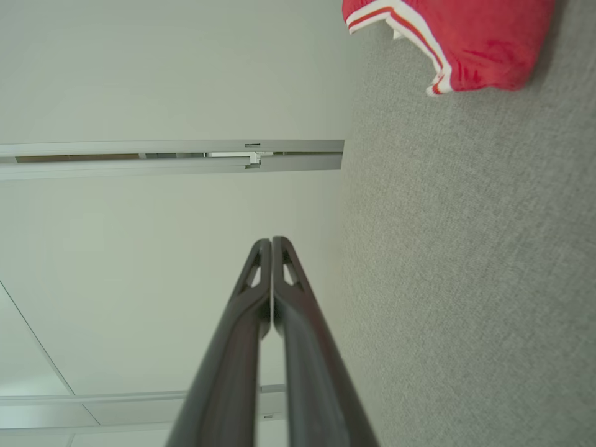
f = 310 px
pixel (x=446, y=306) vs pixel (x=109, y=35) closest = pixel (x=446, y=306)
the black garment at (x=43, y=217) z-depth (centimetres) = no black garment in this image
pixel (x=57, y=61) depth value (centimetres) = 54.2
